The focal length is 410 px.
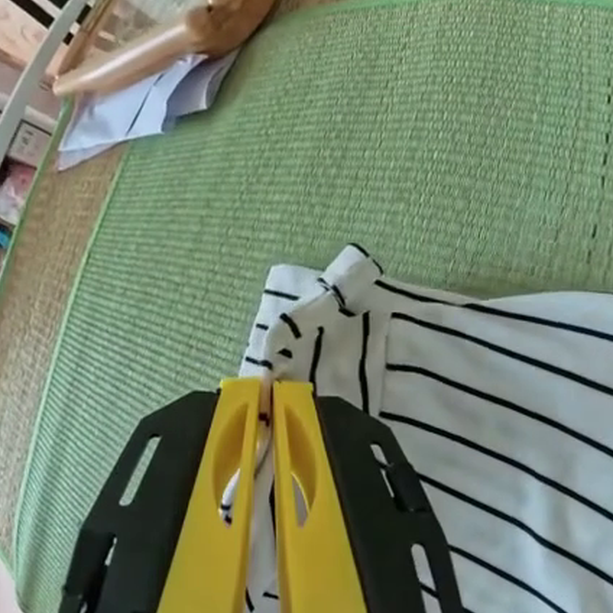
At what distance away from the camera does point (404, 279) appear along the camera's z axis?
0.27m

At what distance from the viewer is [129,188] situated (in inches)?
19.28

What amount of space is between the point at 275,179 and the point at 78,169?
45.0 cm

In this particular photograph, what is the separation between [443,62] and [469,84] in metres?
0.04

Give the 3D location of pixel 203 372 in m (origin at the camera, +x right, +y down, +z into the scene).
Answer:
(-0.089, 0.056, 0.339)

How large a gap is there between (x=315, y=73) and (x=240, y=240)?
0.19 meters

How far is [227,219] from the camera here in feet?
1.23

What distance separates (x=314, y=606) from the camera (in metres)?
0.06

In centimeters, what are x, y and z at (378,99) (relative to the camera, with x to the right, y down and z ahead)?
(6.3, -17.9, 33.1)

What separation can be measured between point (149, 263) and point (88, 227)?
0.18 meters

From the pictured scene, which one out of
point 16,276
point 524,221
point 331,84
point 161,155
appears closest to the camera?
point 524,221

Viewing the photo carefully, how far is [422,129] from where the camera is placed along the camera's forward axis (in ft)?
0.98

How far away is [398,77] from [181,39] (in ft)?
0.81

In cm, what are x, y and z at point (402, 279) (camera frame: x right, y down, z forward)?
(6.4, -1.9, 27.0)

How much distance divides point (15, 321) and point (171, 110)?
0.43 metres

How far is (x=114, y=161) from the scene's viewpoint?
1.768ft

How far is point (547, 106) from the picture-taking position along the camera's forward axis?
0.841ft

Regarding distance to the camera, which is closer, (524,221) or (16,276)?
(524,221)

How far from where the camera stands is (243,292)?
1.122 ft

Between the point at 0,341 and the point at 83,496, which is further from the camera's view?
the point at 0,341

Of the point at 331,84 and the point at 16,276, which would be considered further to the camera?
the point at 16,276

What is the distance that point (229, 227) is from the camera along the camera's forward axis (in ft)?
1.22

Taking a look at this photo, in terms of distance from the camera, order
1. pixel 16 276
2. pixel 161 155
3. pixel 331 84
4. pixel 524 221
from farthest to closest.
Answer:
pixel 16 276
pixel 161 155
pixel 331 84
pixel 524 221
